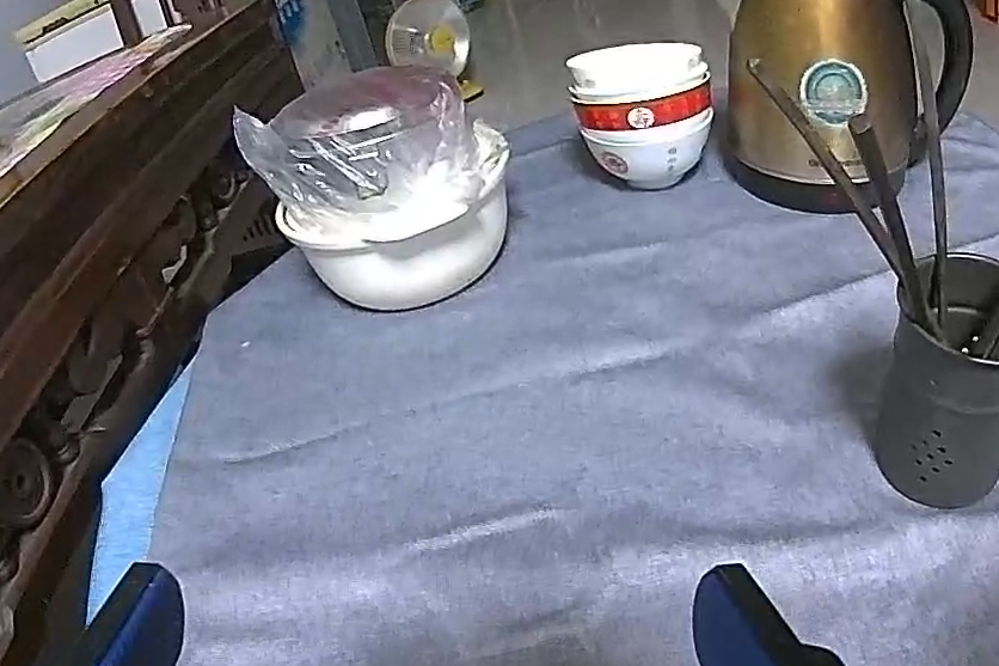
Input: Given the plastic bag at (377,157) and the white dish at (649,157), return the one farther from the camera. Use a full sentence.
Output: Between the white dish at (649,157) and the plastic bag at (377,157), the one that lies farther from the camera is the white dish.
Input: Planning a pinch grasp on the plastic bag at (377,157): how wide is it (centimetres)? Use a full sentence.
Output: To fit around the plastic bag at (377,157), the fingers should spread 14.5 cm.
Input: How far from the grey utensil holder at (955,410) is the plastic bag at (377,157) (centimetres)? Use a full sentence.
Output: The direct distance between the plastic bag at (377,157) and the grey utensil holder at (955,410) works out to 37.3 cm.
Input: which one is more distant the brass-coloured electric kettle or the grey utensil holder
Use a full sentence.
Output: Between the brass-coloured electric kettle and the grey utensil holder, the object deeper in the scene is the brass-coloured electric kettle.
